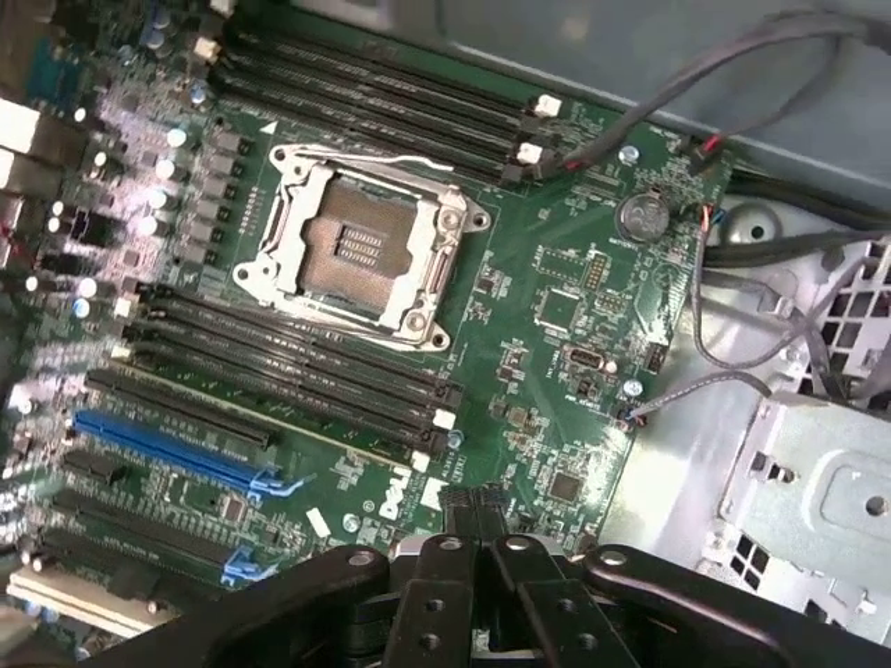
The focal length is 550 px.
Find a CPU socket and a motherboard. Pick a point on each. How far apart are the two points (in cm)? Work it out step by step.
CPU socket: at (357, 253), depth ≈ 24.7 cm
Motherboard: at (304, 312), depth ≈ 24.9 cm
Difference in the image plane ≈ 3.6 cm
Depth difference = 24.9 - 24.7 = 0.2 cm
Total distance = √(difference in the image plane² + depth difference²) = √(3.6² + 0.2²) = 3.6 cm
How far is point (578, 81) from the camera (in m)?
0.231
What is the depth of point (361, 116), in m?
0.242
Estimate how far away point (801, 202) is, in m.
0.249
